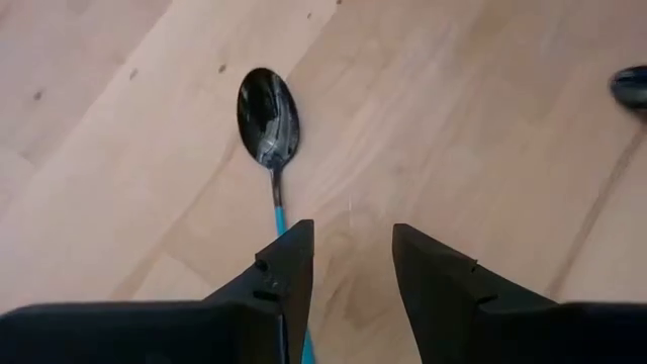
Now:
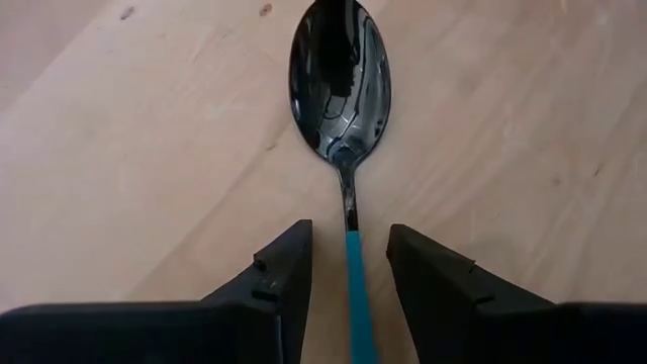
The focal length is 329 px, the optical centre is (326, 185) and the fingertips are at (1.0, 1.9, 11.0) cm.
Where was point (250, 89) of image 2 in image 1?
[214, 121]
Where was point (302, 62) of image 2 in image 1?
[243, 115]
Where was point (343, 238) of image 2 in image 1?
[274, 215]
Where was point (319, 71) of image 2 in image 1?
[253, 120]
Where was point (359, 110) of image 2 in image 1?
[278, 137]
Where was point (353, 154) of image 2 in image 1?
[278, 161]
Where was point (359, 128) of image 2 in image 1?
[278, 148]
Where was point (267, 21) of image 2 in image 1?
[223, 77]
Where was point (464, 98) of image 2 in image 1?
[349, 120]
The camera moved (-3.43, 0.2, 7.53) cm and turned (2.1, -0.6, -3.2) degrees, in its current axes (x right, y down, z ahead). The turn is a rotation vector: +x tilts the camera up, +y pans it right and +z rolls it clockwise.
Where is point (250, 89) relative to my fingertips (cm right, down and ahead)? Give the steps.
In image 1: (214, 121)
Lens distortion: small
Corrected for the turn = (214, 121) rotated by (-2.1, 0.6, 3.2) degrees = (222, 128)
Disparity in y = 128 - 89 = 39 px
Pixels from centre = 128 - 185 = -57 px
Depth = (focal length * move down - pixels from centre * move ahead) / disparity = (329 * 0.2 - (-57) * 7.53) / 39 = (65.8 - (-429.21)) / 39 = 495.01 / 39 = 12.7 cm
Right of the camera = (x - centre x) * depth / focal length = (250 - 326) * 12.7 / 329 = -2.9 cm
Down from the camera = (y - centre y) * depth / focal length = (89 - 185) * 12.7 / 329 = -3.7 cm
From the fingertips = (right, down, depth) - fingertips = (-2.9, -3.7, 12.7) - (1.0, 1.9, 11.0) = (-3.9, -5.6, 1.7) cm
If I closed now, would that point be between the fingertips? no
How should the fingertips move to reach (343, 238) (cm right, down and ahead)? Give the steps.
In image 1: (274, 215)
Lens distortion: small
Corrected for the turn = (274, 215) rotated by (-2.1, 0.6, 3.2) degrees = (275, 224)
Disparity in x = 275 - 343 = -68 px
Pixels from centre = 275 - 326 = -51 px
Depth = (focal length * move right - pixels from centre * move ahead) / disparity = (329 * (-3.43) - (-51) * 7.53) / (-68) = (-1128.47 - (-384.03)) / (-68) = -744.44 / (-68) = 10.9 cm
Right of the camera = (x - centre x) * depth / focal length = (343 - 326) * 10.9 / 329 = 0.6 cm
Down from the camera = (y - centre y) * depth / focal length = (238 - 185) * 10.9 / 329 = 1.8 cm
From the fingertips = (right, down, depth) - fingertips = (0.6, 1.8, 10.9) - (1.0, 1.9, 11.0) = (-0.4, -0.1, -0.1) cm
If I closed now, would that point be between the fingertips? yes
